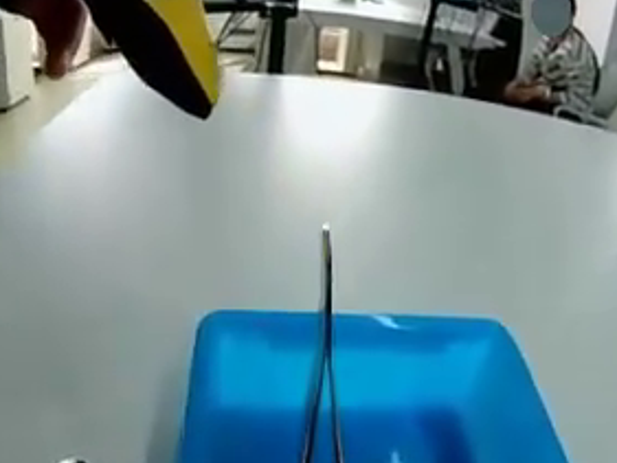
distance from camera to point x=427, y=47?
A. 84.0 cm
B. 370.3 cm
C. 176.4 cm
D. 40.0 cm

C

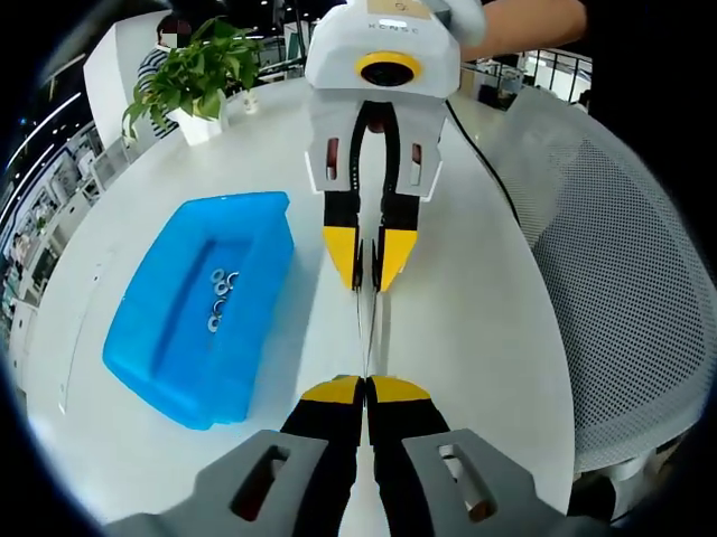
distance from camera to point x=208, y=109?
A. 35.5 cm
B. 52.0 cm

A

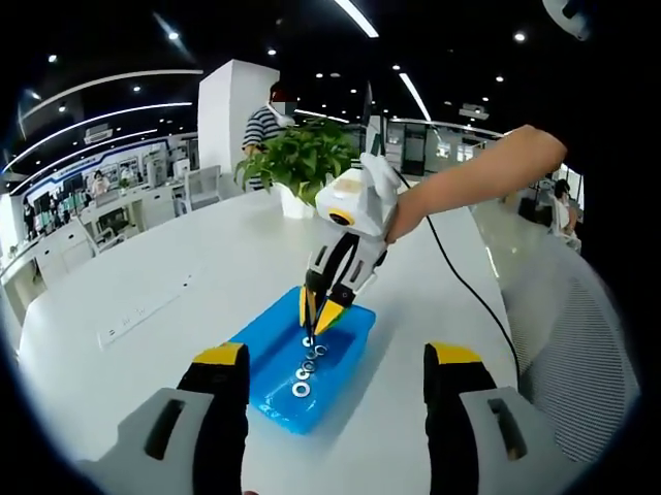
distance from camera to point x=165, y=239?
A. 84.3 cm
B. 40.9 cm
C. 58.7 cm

C

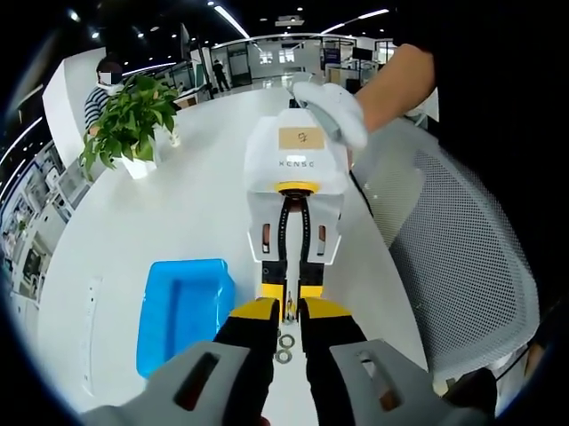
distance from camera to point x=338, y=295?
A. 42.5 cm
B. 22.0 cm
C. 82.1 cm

B

